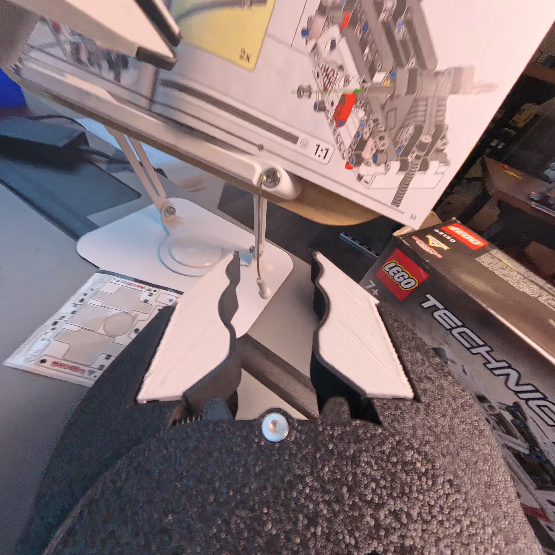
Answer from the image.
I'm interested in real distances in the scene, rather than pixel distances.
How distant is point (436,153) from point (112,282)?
Around 286 millimeters, point to point.
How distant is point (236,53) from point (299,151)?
Around 62 millimeters, point to point.
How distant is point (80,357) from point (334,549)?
Around 234 millimeters, point to point.
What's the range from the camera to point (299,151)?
Depth: 125 millimeters.
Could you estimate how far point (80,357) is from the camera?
It's 193 millimeters away.
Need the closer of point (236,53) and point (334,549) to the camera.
Point (334,549) is closer to the camera.
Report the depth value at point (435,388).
Somewhere near 64 millimeters.
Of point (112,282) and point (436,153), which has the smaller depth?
Should be point (436,153).
